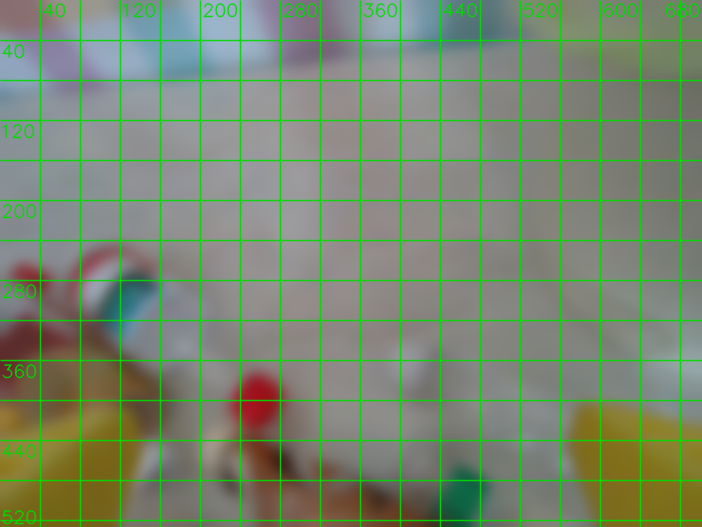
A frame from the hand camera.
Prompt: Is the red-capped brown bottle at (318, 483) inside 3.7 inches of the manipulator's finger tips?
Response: no

